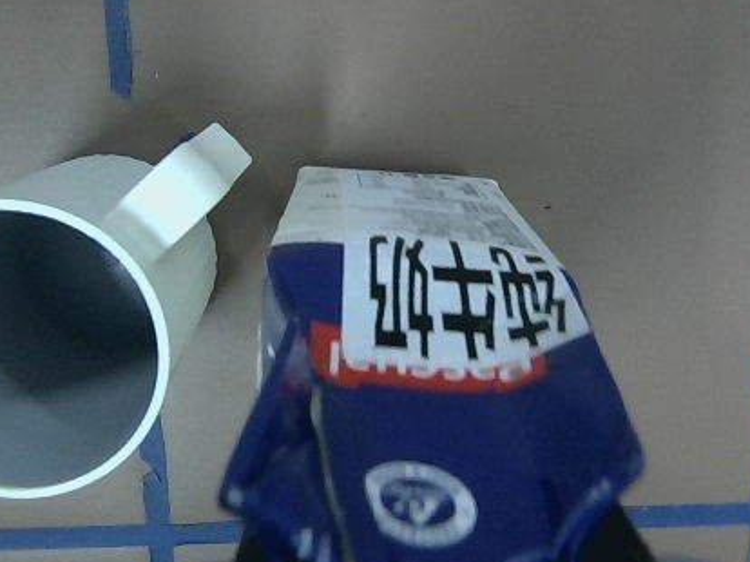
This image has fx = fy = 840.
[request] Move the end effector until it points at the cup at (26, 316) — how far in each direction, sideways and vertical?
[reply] Left: 5.3 inches; up: 0.1 inches.
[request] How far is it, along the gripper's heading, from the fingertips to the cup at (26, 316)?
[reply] 5.7 inches.
